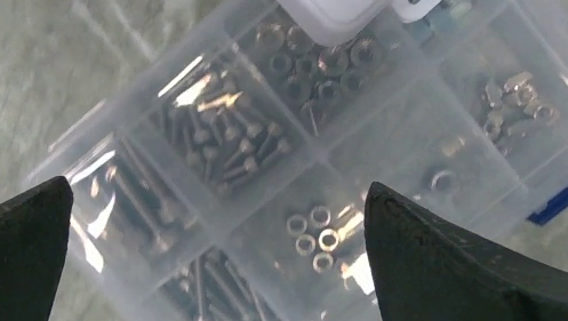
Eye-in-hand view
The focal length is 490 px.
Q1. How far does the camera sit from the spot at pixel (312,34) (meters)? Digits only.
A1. 0.150

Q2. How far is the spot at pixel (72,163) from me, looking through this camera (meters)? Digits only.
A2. 0.223

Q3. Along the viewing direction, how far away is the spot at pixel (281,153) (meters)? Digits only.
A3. 0.228

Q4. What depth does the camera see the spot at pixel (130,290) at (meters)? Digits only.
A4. 0.234

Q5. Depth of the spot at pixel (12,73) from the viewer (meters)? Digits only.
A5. 0.215

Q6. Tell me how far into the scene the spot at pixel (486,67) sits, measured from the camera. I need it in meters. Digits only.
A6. 0.228

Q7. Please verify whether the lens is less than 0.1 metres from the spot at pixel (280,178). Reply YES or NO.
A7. NO

